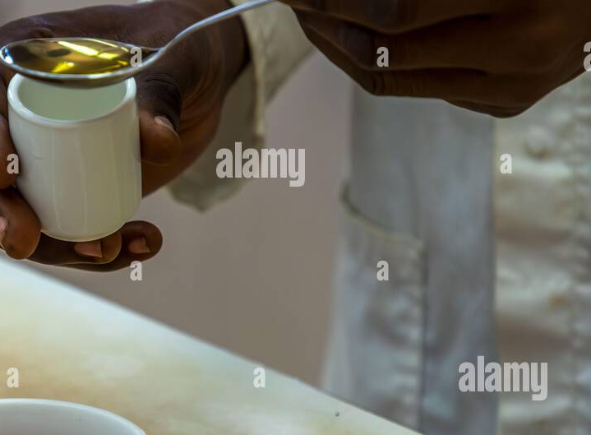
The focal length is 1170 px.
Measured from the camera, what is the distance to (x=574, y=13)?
25.3 inches

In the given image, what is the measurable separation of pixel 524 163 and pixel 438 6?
396 mm

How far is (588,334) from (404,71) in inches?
15.1

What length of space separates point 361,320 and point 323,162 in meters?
0.83

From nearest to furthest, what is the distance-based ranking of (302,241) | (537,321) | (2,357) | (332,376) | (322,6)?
(322,6), (2,357), (537,321), (332,376), (302,241)

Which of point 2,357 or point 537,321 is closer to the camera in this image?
point 2,357

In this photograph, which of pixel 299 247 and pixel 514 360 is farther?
pixel 299 247

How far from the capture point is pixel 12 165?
2.25ft

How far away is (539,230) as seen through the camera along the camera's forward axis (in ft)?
3.25

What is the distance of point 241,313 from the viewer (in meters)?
2.13

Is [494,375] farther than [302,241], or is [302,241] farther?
[302,241]

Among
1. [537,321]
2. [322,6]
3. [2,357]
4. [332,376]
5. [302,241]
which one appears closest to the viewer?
[322,6]

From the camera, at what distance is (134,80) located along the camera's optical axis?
711mm

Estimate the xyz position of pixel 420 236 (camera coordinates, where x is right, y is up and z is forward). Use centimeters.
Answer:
(12, -2, 109)

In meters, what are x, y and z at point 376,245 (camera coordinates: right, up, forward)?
(0.08, -0.03, 1.11)

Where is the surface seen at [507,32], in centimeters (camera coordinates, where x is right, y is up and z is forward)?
(12, 10, 65)

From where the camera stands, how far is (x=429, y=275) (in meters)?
1.09

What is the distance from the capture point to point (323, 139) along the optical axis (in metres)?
1.94

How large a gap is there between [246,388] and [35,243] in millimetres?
194

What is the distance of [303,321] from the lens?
2.09 m

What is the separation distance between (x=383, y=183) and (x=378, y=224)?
4cm

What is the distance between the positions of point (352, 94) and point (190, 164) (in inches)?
10.9

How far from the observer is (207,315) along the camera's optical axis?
7.07ft
